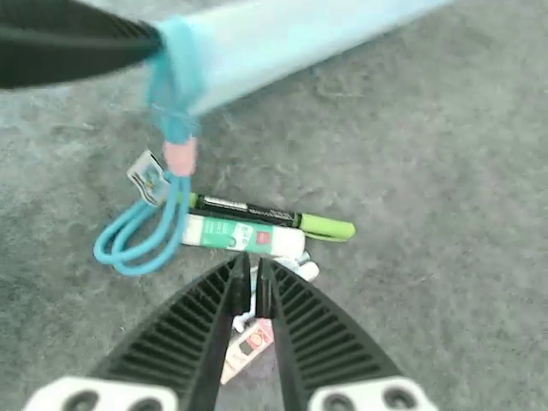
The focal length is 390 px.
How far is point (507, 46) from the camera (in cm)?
33.7
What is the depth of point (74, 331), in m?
0.251
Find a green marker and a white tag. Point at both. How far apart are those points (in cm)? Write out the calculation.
Green marker: pixel (318, 227), depth ≈ 27.7 cm
White tag: pixel (145, 173), depth ≈ 26.6 cm
Offset in the image plane ≈ 12.6 cm
Depth offset = 27.7 - 26.6 = 1.1 cm
Straight-line distance = √(offset in the image plane² + depth offset²) = √(12.6² + 1.1²) = 12.6 cm
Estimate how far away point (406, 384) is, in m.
0.075
